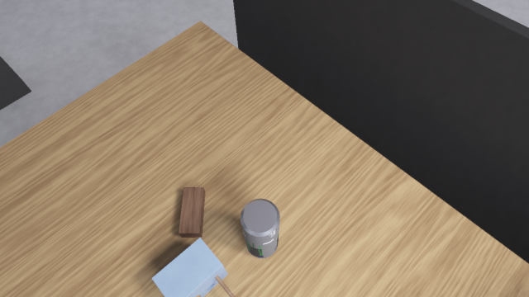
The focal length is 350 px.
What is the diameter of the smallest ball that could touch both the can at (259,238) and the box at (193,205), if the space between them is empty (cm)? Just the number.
7.5
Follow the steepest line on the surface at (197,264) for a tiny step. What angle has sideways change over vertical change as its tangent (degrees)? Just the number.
90
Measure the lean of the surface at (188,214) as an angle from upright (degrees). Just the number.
90
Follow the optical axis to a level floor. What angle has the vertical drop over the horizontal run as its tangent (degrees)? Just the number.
60
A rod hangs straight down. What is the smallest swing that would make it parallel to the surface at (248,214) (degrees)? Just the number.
88
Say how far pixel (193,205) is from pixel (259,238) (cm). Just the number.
17.3
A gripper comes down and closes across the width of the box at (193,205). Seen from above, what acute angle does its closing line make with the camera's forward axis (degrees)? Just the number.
89
